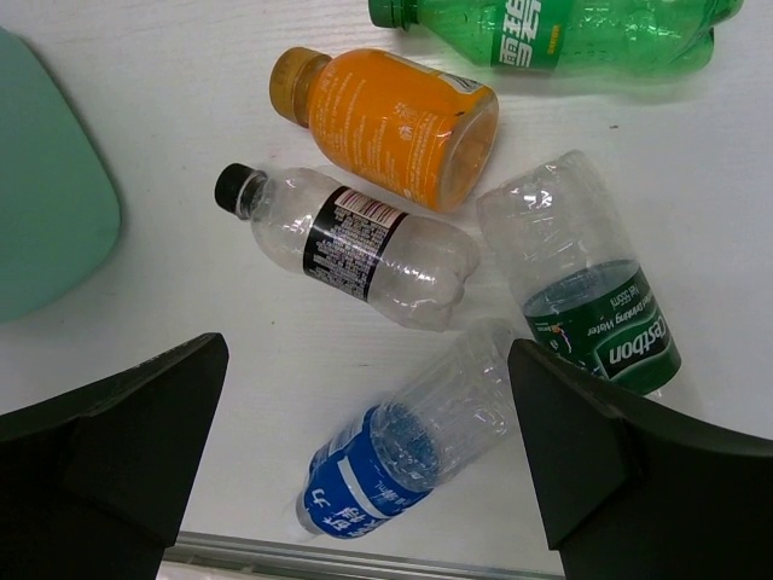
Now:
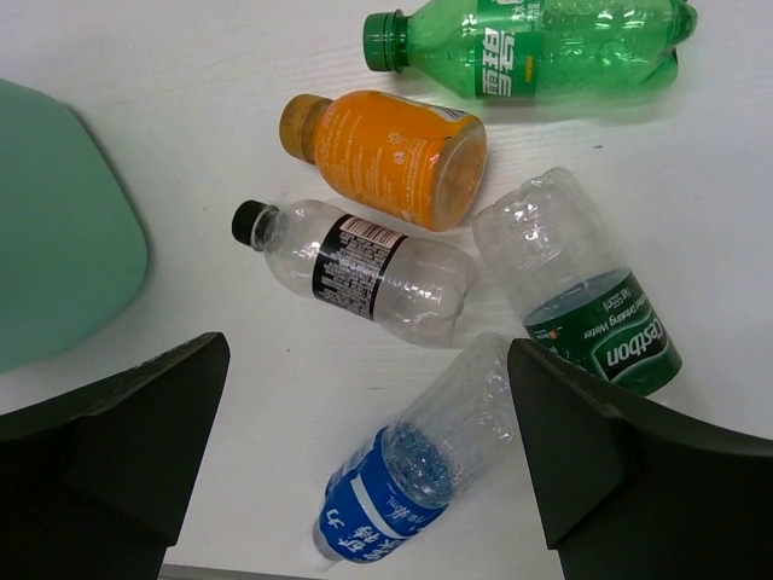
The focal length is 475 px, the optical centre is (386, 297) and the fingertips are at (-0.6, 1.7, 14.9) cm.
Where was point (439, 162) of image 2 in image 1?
[449, 140]
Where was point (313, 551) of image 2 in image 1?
[295, 524]
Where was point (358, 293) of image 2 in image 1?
[352, 275]
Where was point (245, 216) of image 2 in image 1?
[230, 181]
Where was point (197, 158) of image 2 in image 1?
[175, 111]
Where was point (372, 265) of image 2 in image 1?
[369, 245]
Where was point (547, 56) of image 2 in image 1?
[574, 25]
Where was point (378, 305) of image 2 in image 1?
[374, 288]
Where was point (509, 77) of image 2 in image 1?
[530, 47]
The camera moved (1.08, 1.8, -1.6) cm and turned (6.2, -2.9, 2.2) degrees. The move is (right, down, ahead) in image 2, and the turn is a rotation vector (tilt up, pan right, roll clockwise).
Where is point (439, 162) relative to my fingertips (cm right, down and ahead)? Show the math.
In image 1: (449, 140)
Lens distortion: small
Corrected for the turn = (449, 140) rotated by (-6.2, 2.9, -2.2) degrees = (466, 192)
Shift in y = 192 - 162 = 30 px
Pixels from centre = 192 - 297 = -105 px
Depth = (focal length × move down - pixels from centre × move ahead) / shift = (475 × 1.8 - (-105) × (-1.6)) / 30 = (855 - 168) / 30 = 687 / 30 = 22.9 cm
Right of the camera = (x - centre x) × depth / focal length = (439 - 386) × 22.9 / 475 = 2.6 cm
Down from the camera = (y - centre y) × depth / focal length = (162 - 297) × 22.9 / 475 = -6.5 cm
From the fingertips = (right, down, depth) - fingertips = (2.6, -6.5, 22.9) - (-0.6, 1.7, 14.9) = (3.2, -8.2, 8.0) cm
Between the fingers? no
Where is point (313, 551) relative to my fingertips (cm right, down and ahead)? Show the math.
In image 1: (295, 524)
Lens distortion: small
Corrected for the turn = (295, 524) rotated by (-6.2, 2.9, -2.2) degrees = (325, 592)
Shift in y = 592 - 551 = 41 px
Pixels from centre = 592 - 297 = 295 px
Depth = (focal length × move down - pixels from centre × move ahead) / shift = (475 × 1.8 - 295 × (-1.6)) / 41 = (855 - (-472)) / 41 = 1327 / 41 = 32.4 cm
Right of the camera ≈ -5.1 cm
Down from the camera ≈ 17.6 cm
From the fingertips = (right, down, depth) - fingertips = (-5.1, 17.6, 32.4) - (-0.6, 1.7, 14.9) = (-4.5, 15.9, 17.5) cm
Between the fingers? no
